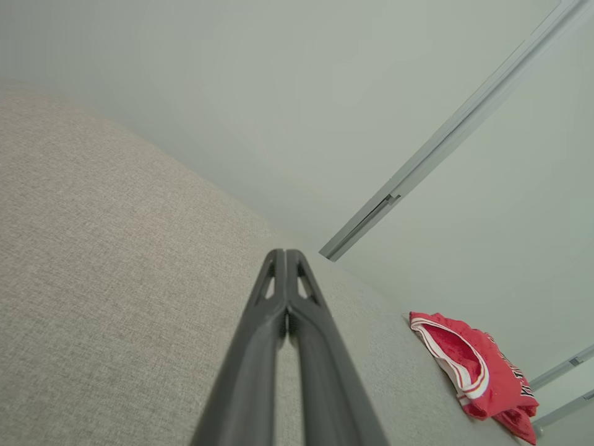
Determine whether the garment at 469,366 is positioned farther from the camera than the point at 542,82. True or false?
False
